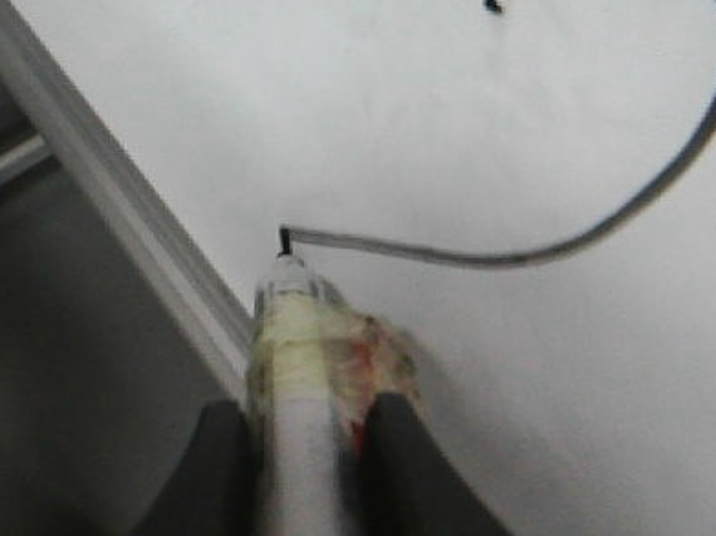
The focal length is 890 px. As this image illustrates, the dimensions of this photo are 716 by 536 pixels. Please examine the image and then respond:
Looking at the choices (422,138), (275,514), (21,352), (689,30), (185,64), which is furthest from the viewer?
(21,352)

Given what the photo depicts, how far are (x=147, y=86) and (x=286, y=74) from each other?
50 mm

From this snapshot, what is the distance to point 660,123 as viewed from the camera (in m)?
0.151

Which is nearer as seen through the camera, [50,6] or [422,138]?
[422,138]

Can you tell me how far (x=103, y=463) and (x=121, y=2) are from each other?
0.988 m

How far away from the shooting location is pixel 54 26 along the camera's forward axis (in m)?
0.251

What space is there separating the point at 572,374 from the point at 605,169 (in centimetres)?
3.8

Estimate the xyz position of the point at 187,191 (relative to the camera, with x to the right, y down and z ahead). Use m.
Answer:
(-0.044, -0.020, 0.226)

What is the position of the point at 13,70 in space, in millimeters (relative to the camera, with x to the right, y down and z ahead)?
(-104, -60, 265)

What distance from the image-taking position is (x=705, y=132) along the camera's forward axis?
0.147 meters

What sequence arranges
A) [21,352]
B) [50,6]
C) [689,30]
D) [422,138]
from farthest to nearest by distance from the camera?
[21,352] → [50,6] → [422,138] → [689,30]

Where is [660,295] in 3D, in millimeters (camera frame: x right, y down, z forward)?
(51, 5, 156)

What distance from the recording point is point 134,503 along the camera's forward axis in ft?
3.645

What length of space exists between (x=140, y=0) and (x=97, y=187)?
54mm

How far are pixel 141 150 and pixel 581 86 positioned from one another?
12.3cm

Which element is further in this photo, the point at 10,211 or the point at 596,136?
the point at 10,211

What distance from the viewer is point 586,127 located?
0.522 feet

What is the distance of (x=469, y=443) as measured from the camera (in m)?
0.186

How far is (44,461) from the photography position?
3.712ft

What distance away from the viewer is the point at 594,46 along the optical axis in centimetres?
15.6

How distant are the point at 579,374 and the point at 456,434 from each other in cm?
3.2

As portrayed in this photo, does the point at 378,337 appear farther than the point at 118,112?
No

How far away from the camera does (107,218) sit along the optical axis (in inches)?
9.72
